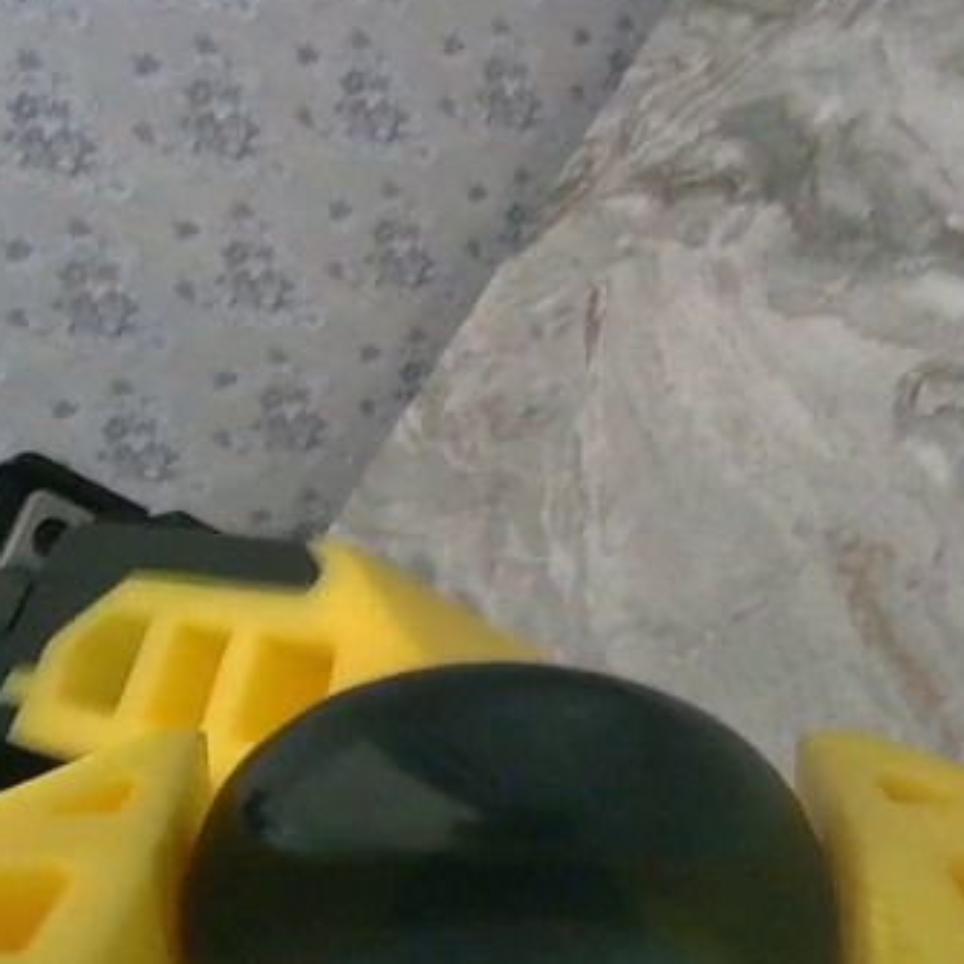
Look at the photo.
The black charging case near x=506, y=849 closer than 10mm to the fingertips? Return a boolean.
false
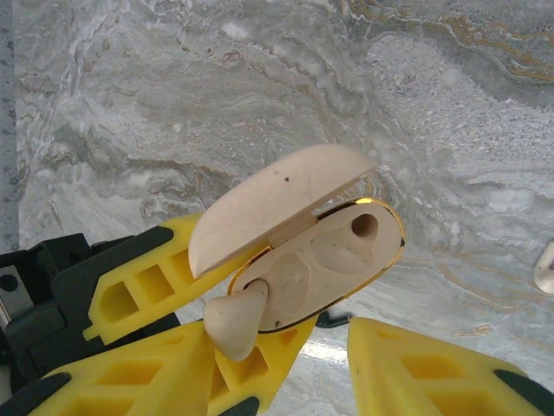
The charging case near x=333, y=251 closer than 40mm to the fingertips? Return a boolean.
true
